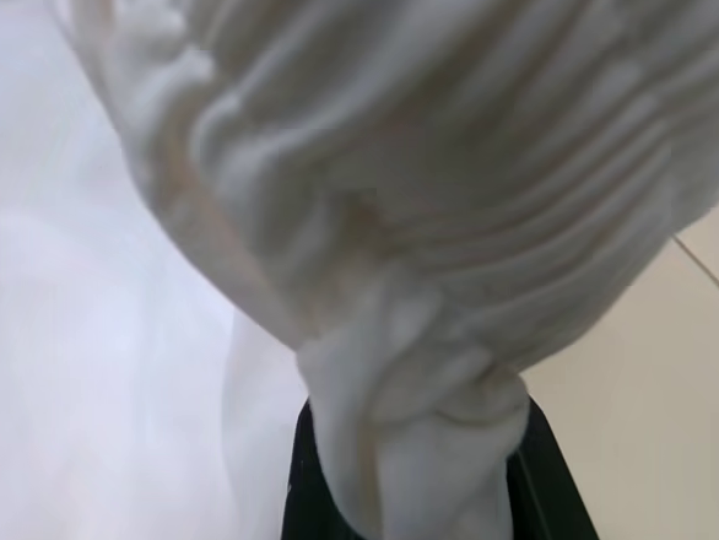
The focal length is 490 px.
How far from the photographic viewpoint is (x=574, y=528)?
0.194 ft

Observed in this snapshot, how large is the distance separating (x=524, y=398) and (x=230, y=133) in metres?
0.057

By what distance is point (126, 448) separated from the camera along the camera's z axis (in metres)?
0.139

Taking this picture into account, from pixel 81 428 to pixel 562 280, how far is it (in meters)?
0.139

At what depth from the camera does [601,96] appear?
55 millimetres

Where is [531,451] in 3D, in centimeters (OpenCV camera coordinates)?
(2.3, 2.4, 6.6)

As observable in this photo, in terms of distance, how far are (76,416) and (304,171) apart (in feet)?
0.407

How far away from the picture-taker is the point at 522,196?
0.056 metres

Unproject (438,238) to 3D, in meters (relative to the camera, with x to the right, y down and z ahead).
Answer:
(0.010, -0.004, 0.059)

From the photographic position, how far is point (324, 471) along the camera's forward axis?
0.062 meters

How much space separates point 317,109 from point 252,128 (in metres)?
0.011

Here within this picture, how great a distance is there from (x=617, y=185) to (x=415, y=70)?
2.9 centimetres

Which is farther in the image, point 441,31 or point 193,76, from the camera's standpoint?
point 193,76

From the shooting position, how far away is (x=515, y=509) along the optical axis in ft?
0.204

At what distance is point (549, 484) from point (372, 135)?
4.9 cm

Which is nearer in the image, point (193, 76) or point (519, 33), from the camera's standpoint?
point (519, 33)

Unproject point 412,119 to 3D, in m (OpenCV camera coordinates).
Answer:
(0.006, -0.016, 0.053)

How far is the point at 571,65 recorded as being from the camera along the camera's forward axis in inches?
2.04

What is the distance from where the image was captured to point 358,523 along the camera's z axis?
0.060m

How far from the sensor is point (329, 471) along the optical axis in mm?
62
